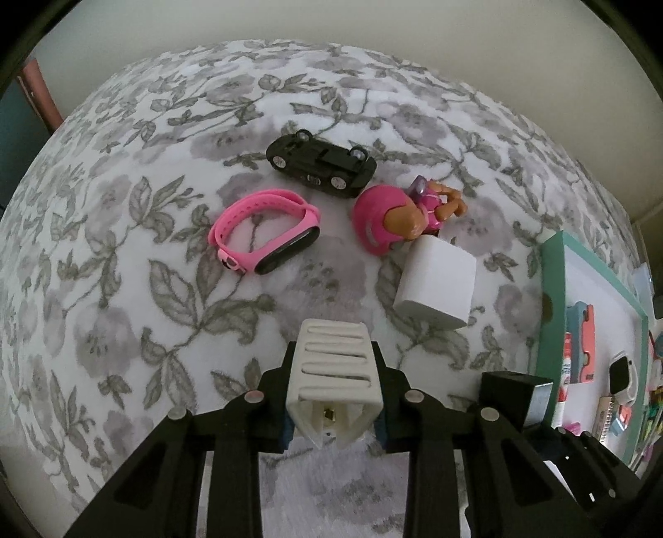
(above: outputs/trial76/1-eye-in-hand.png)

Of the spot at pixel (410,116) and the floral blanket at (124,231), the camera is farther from the spot at pixel (410,116).
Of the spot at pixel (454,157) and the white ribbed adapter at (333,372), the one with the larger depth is the spot at pixel (454,157).
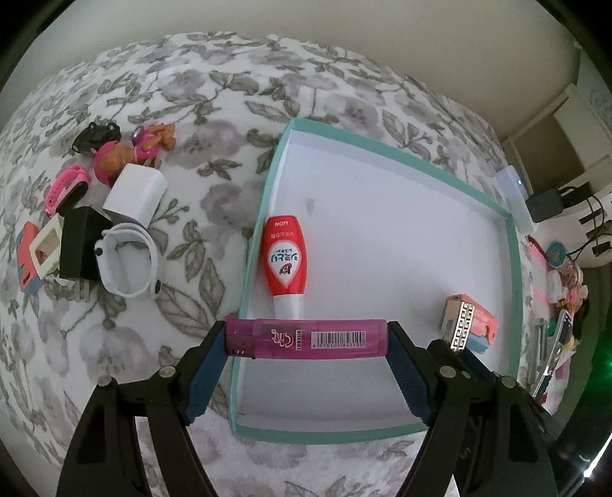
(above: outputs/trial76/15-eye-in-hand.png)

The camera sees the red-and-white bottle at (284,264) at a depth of 147 mm.
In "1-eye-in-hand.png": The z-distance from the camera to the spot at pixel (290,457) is 119 mm.
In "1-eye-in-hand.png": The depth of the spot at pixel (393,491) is 114 mm.
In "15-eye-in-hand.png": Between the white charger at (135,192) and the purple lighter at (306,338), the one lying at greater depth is the white charger.
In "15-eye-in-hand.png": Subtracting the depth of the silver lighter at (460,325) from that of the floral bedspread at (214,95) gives 44 mm.
